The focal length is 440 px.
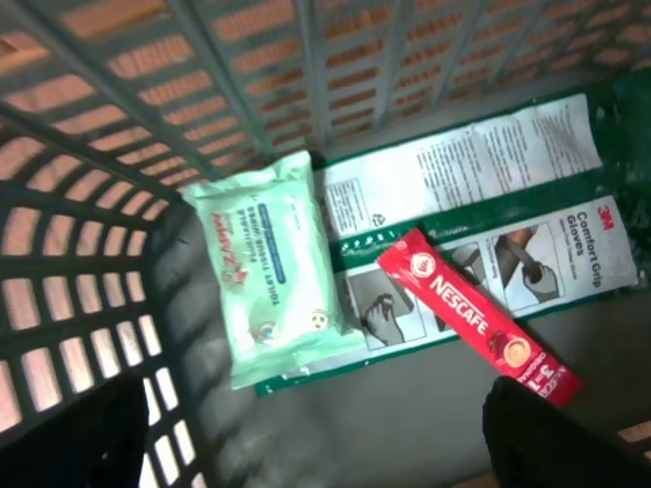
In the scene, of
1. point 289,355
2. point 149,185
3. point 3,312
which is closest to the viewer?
point 3,312

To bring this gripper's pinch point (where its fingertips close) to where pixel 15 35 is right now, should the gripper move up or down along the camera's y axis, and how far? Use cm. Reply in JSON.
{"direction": "up", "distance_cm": 8.9}

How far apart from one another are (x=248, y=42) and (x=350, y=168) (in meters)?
0.147

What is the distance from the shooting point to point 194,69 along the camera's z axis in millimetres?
157

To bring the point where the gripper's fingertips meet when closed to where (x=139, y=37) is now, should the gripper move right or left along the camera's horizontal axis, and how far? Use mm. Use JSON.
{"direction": "left", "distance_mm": 54}

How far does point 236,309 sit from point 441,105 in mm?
180

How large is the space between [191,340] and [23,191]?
0.151m

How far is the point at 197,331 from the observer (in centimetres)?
29.9

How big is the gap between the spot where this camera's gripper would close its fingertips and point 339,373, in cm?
20.3

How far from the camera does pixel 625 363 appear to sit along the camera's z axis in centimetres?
28.9

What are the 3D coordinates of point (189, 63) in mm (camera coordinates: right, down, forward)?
(-47, -63, 152)

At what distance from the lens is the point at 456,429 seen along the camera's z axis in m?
0.288

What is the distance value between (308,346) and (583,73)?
0.250 metres

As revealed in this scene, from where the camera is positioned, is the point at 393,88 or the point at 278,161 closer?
the point at 393,88

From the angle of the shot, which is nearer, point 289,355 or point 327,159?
point 289,355

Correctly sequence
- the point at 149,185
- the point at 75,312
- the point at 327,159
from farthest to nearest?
the point at 327,159
the point at 149,185
the point at 75,312

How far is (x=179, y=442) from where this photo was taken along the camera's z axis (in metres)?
0.266

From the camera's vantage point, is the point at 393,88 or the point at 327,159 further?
the point at 327,159

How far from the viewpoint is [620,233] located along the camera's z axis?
11.31 inches

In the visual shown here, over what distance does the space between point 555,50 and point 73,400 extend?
1.017 ft

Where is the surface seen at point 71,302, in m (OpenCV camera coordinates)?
(-0.128, 0.030, 0.218)

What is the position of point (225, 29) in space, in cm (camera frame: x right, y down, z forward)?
(-3.2, -7.0, 14.1)

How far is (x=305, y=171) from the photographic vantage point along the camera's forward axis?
27.5 cm

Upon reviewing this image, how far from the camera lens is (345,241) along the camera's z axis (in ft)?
0.943

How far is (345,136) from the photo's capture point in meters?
0.279

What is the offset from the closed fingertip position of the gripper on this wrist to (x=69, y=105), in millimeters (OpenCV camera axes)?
(-88, -83, 57)

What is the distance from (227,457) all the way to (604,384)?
0.255 metres
